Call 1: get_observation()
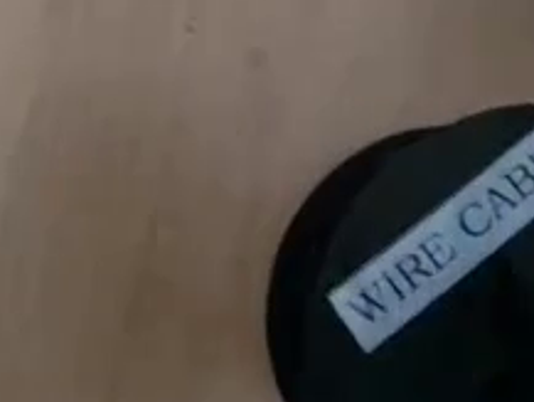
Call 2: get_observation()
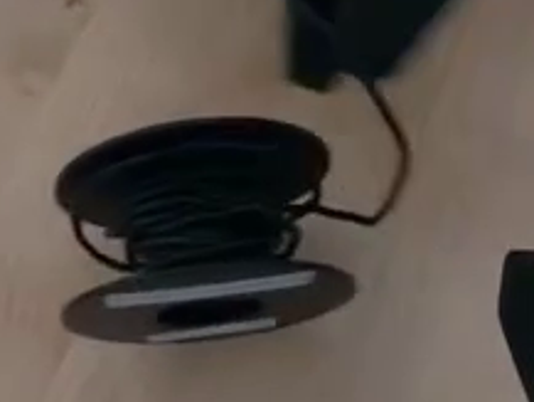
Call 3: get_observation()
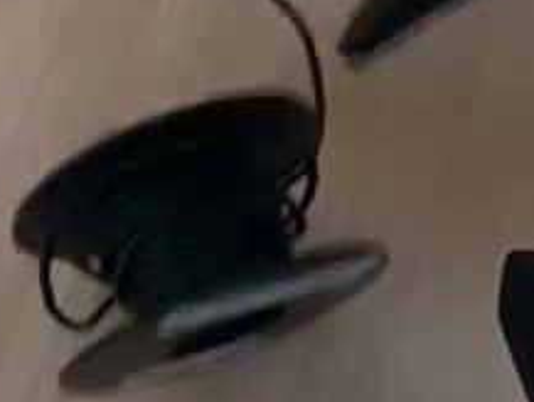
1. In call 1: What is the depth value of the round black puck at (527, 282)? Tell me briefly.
10 centimetres or so.
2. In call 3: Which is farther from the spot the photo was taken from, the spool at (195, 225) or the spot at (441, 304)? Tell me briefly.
The spot at (441, 304) sits farther back.
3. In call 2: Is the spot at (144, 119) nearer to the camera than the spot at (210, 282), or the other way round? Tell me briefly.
Looks like the spot at (210, 282).
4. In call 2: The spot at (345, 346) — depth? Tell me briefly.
22 centimetres.
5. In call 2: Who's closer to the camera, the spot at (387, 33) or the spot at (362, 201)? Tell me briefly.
It's the spot at (387, 33).
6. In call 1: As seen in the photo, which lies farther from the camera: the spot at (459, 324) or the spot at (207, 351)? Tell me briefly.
Farther: the spot at (207, 351)
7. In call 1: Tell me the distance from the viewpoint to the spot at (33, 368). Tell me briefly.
The camera is 14 centimetres from the spot at (33, 368).
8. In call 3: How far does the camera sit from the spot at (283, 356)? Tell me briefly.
Close to 20 centimetres.
